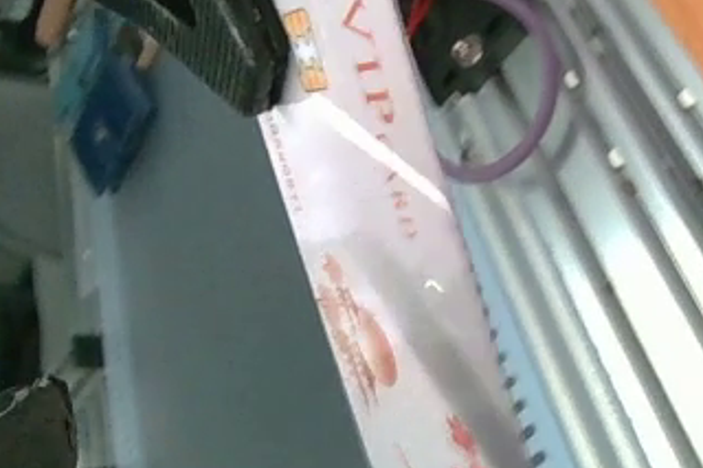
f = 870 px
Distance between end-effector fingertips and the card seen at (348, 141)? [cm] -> 4.3 centimeters
